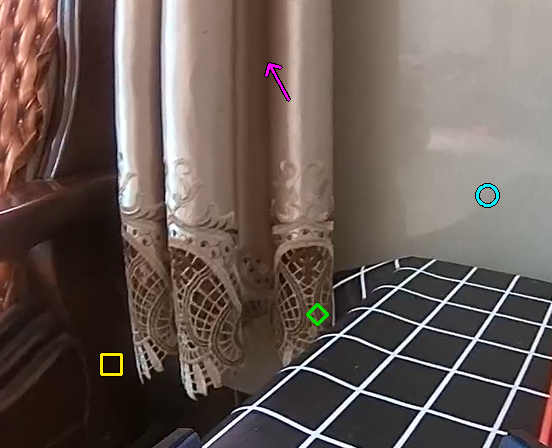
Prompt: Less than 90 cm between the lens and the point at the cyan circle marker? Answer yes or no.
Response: Yes.

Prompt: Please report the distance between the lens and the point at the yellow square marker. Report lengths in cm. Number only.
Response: 60.6

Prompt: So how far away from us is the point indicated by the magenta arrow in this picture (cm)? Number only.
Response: 50.7

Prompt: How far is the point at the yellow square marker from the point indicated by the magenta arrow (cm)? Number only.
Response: 37.2

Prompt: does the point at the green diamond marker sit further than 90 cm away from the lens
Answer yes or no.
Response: No.

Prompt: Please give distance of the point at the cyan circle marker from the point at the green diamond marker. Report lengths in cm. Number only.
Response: 20.4

